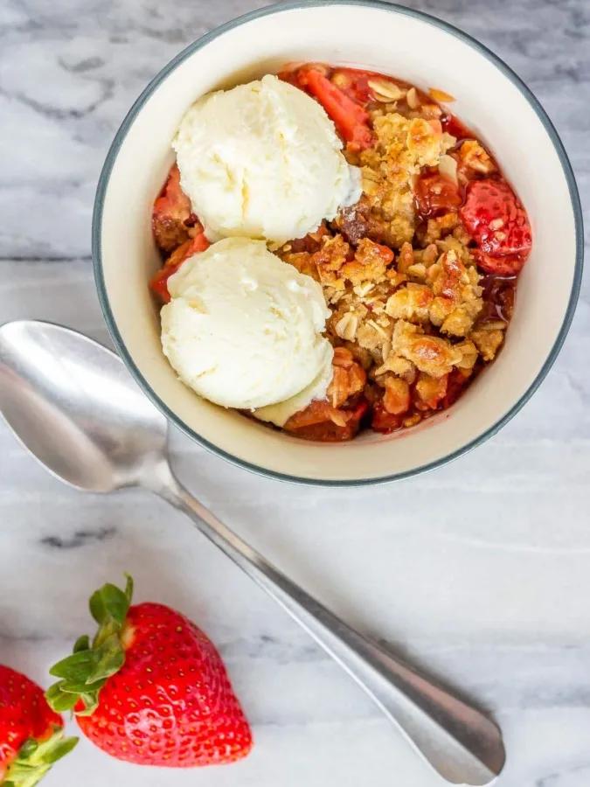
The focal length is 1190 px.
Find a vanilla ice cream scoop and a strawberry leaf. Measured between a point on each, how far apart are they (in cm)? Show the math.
Vanilla ice cream scoop: pixel (263, 163), depth: about 26.7 cm
Strawberry leaf: pixel (93, 654), depth: about 28.3 cm
Difference across the image: about 12.1 cm
Depth difference = 28.3 - 26.7 = 1.6 cm
Straight-line distance = sqrt(difference across the image^2 + depth difference^2) = sqrt(12.1^2 + 1.6^2) = 12.2 cm
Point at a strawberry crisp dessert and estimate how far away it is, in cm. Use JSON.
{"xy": [334, 252], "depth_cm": 27.6}
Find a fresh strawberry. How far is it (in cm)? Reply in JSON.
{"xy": [151, 687], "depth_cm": 28.6}
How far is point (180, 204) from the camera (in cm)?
28.2
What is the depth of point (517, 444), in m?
0.31
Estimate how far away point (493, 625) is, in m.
0.31
